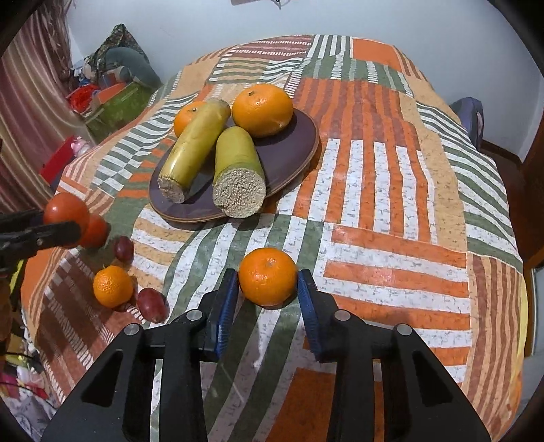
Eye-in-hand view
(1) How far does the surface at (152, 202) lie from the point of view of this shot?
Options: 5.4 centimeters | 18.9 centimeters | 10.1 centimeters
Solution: 18.9 centimeters
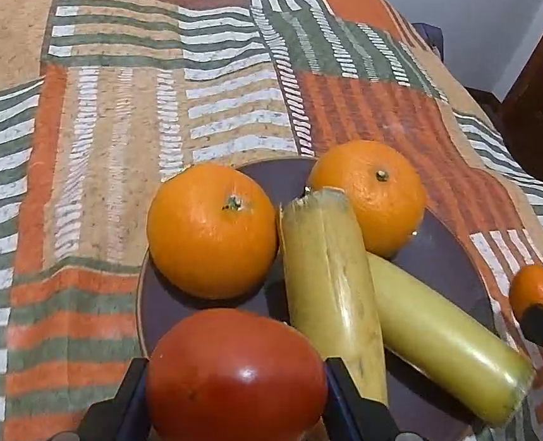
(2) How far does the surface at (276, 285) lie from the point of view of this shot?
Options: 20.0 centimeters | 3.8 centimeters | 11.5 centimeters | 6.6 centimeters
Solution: 20.0 centimeters
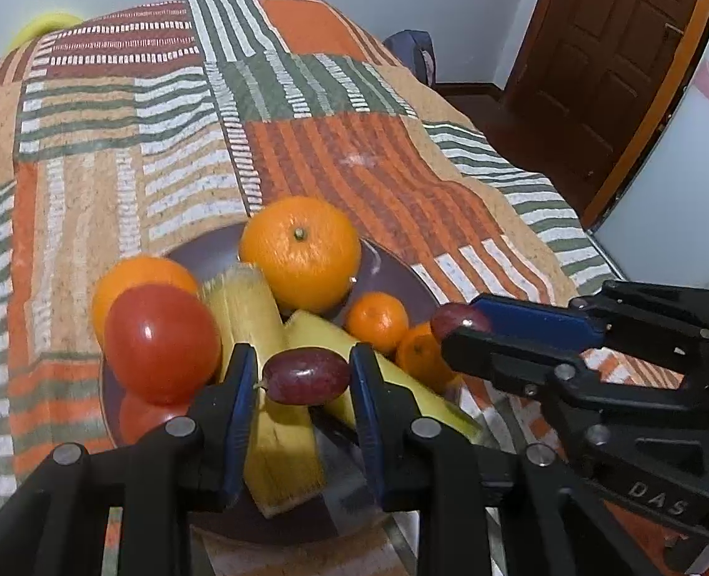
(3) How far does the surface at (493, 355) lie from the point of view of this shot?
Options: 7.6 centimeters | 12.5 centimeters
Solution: 12.5 centimeters
